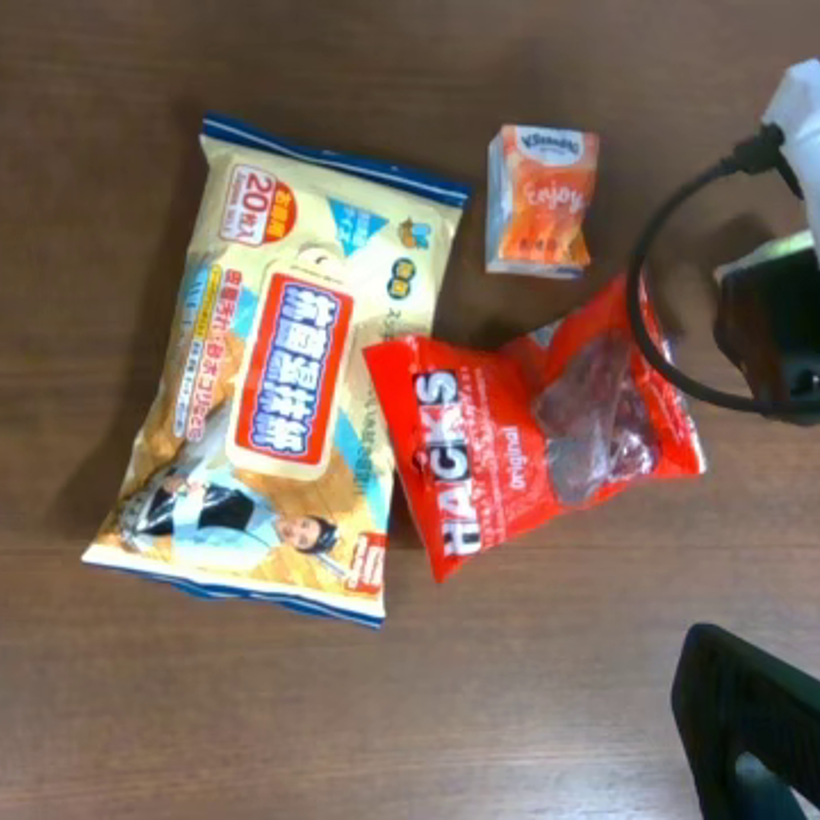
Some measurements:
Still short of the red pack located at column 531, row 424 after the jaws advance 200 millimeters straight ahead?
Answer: yes
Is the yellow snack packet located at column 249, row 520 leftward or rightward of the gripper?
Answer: left
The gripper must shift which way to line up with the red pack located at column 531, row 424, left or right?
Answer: right
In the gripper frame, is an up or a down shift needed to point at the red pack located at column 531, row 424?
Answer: down
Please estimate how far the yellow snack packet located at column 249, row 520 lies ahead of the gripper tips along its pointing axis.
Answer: roughly 19.8 centimeters
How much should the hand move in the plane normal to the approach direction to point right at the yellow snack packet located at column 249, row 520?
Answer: left by 3.0 centimeters; down by 11.2 centimeters
